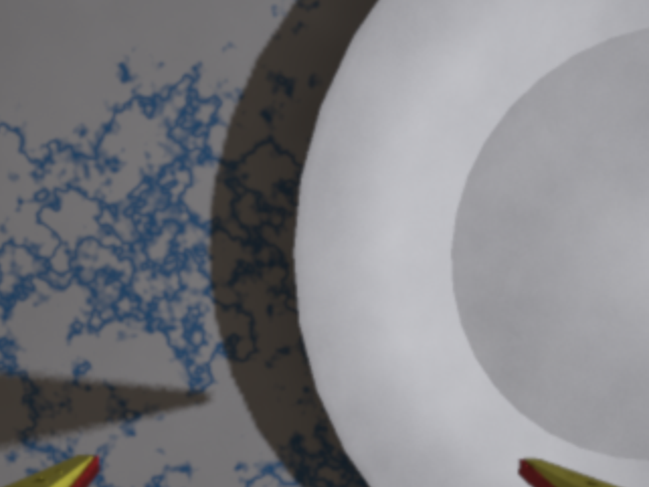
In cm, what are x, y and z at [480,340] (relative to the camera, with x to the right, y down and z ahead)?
(5.7, 3.6, 20.5)

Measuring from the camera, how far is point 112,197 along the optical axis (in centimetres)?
20.0

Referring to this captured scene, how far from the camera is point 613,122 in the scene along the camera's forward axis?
0.208 m

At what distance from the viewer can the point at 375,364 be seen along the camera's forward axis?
190mm

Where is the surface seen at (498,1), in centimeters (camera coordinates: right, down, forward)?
(5.6, -7.8, 19.4)

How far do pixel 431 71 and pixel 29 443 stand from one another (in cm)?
20.1

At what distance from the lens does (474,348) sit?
8.08 inches

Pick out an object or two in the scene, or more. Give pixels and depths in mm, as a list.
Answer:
- plate [559,231]: 207 mm

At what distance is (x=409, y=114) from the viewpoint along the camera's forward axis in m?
0.192

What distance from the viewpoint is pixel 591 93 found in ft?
0.678

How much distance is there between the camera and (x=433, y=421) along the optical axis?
19.6 centimetres

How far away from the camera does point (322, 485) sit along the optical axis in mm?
209
